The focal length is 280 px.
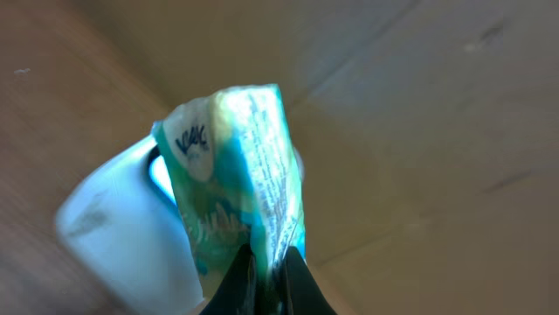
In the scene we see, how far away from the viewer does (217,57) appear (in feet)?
0.82

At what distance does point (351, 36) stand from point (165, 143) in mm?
161

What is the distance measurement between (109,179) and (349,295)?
0.26 meters

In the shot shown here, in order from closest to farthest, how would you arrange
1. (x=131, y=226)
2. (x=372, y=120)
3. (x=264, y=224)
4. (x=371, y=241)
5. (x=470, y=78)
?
(x=264, y=224) → (x=131, y=226) → (x=470, y=78) → (x=372, y=120) → (x=371, y=241)

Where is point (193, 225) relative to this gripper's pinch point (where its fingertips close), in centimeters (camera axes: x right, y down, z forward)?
(-2.9, -1.1, 0.5)

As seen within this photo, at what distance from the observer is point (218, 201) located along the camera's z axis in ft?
0.29

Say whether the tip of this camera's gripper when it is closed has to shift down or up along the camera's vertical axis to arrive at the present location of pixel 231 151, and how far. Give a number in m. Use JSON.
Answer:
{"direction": "up", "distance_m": 0.036}

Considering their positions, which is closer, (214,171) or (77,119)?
(214,171)

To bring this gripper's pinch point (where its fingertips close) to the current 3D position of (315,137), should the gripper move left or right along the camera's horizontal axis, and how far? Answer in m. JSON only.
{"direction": "right", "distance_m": 0.034}

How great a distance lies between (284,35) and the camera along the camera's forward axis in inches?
8.63

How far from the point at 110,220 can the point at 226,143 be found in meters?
0.12

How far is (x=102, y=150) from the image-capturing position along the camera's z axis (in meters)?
0.21

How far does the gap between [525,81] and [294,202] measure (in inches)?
7.21

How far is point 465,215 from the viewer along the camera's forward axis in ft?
0.76

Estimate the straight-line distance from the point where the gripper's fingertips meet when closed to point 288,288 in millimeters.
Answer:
27

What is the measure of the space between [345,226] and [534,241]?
14.8 cm

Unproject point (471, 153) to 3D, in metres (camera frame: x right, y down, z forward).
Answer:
(0.144, -0.002, 0.208)

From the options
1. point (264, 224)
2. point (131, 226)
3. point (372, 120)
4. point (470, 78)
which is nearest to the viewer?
point (264, 224)

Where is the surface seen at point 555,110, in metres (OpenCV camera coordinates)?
(0.176, -0.029, 0.178)

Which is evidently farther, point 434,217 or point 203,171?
point 434,217

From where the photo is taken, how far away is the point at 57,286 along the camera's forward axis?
5.93 inches

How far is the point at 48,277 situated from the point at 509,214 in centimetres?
31.2

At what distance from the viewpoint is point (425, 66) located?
0.634ft

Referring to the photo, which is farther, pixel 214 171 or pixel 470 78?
pixel 470 78

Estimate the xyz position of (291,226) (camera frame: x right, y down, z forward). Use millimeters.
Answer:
(4, 22, 89)

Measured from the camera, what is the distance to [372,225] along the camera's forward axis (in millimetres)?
272

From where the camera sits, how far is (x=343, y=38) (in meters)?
0.20
